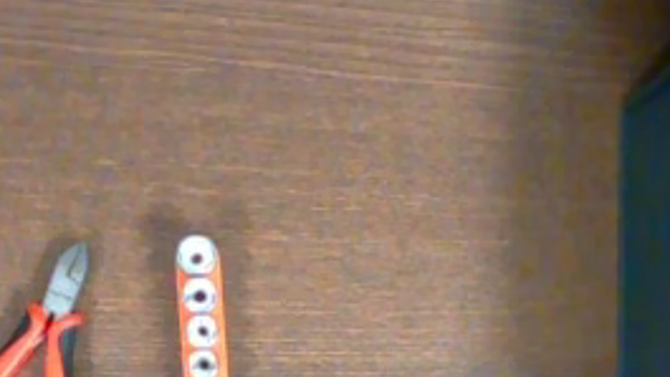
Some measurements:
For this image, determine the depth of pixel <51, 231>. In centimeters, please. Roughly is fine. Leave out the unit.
34
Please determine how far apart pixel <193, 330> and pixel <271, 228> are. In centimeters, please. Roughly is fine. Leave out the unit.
6
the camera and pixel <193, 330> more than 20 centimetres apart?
Yes.
